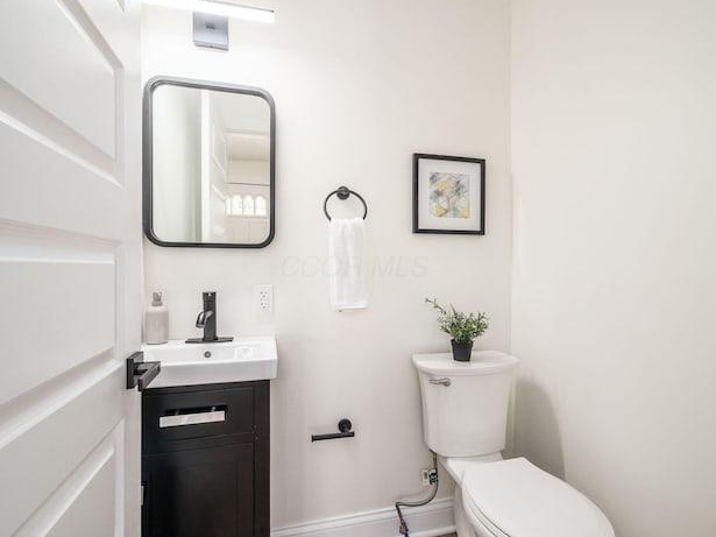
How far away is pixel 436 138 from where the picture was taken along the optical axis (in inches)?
65.0

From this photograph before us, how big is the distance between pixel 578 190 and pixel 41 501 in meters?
1.75

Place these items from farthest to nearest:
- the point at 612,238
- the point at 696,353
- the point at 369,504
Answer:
the point at 369,504, the point at 612,238, the point at 696,353

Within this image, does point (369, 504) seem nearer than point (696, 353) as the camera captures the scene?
No

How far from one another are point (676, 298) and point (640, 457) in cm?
56

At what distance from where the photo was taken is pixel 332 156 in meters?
1.52

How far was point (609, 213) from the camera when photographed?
127cm

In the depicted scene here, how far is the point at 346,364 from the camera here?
1.54 m

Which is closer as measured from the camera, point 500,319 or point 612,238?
point 612,238

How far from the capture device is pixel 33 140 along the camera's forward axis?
1.38ft

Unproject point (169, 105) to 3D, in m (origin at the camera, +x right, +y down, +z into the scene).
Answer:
(-0.76, -0.66, 1.34)

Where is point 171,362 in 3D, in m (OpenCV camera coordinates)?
(-0.63, 0.32, 1.13)

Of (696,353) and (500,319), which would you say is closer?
(696,353)

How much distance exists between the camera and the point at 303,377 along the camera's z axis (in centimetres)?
148

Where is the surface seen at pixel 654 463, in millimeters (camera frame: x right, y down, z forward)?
(978, 641, 1124)

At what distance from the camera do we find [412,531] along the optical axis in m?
1.58

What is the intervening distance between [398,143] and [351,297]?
2.52 feet

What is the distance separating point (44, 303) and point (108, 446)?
0.36 m

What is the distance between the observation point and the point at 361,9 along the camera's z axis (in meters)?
1.53

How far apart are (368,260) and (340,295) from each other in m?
0.23

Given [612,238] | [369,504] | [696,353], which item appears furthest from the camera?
[369,504]

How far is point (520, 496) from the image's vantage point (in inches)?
43.5

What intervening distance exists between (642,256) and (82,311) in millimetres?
1562
